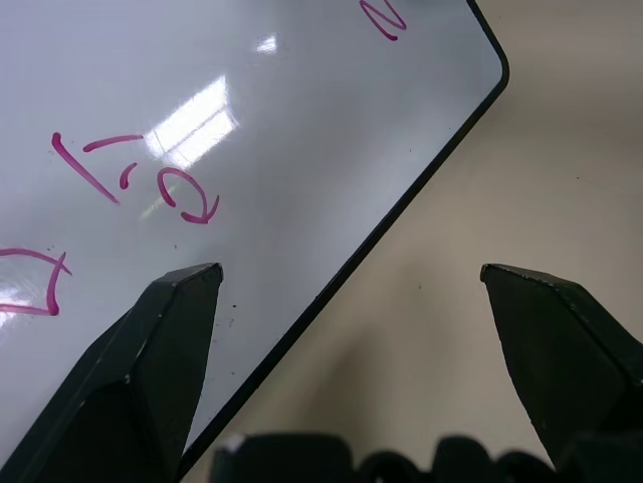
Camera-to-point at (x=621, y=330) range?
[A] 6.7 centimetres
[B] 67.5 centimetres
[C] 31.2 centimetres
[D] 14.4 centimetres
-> [A] 6.7 centimetres
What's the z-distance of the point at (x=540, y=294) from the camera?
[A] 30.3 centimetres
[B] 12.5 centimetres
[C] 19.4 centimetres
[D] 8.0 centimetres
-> [D] 8.0 centimetres
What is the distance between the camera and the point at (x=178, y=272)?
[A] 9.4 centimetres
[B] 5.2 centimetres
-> [A] 9.4 centimetres
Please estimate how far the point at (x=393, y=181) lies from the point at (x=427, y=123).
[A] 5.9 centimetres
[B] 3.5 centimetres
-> [B] 3.5 centimetres
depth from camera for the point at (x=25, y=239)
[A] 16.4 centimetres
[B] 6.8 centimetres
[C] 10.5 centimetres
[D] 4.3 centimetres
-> [C] 10.5 centimetres
